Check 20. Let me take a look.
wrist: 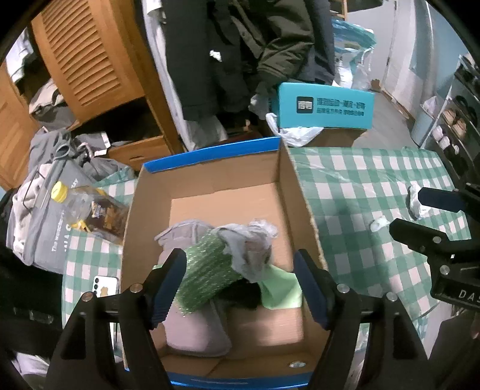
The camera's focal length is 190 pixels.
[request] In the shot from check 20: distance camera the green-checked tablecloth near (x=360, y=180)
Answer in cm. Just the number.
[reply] 33.4
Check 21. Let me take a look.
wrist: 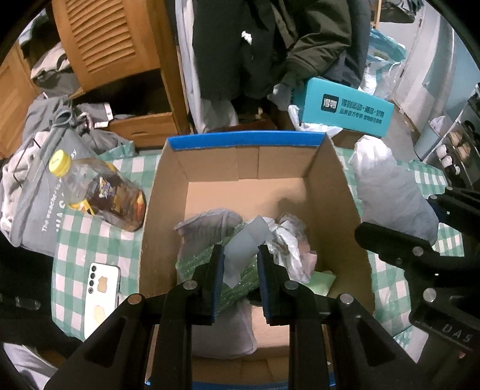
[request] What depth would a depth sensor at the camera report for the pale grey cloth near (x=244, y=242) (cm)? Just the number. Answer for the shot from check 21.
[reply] 12.0
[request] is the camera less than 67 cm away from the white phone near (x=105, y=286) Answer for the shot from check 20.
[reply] Yes.
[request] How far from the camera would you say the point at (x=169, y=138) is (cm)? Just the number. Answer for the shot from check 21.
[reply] 23.3
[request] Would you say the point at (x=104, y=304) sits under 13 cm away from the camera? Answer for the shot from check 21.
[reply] No.
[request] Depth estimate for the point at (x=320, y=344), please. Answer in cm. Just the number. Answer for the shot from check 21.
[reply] 4.3
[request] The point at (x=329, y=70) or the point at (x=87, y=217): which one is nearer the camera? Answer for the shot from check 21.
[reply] point at (x=87, y=217)
